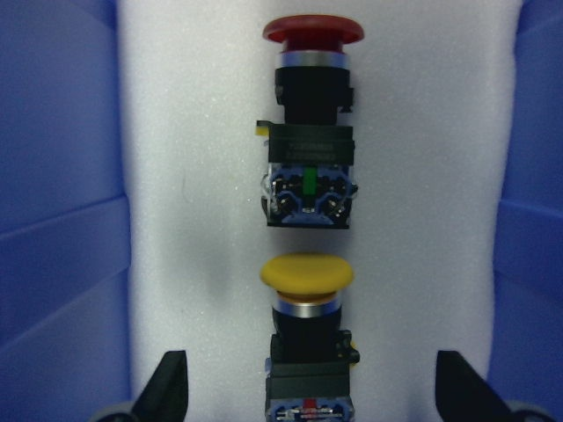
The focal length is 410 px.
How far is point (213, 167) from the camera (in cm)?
18.3
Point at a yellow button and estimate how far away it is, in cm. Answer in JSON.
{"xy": [307, 275], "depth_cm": 16.4}
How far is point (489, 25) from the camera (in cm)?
17.3
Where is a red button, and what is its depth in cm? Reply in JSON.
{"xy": [312, 30], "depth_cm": 14.3}
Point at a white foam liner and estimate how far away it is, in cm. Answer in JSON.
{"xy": [422, 221], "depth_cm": 18.7}
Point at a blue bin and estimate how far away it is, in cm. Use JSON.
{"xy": [53, 176], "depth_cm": 13.4}
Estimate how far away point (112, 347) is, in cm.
17.7
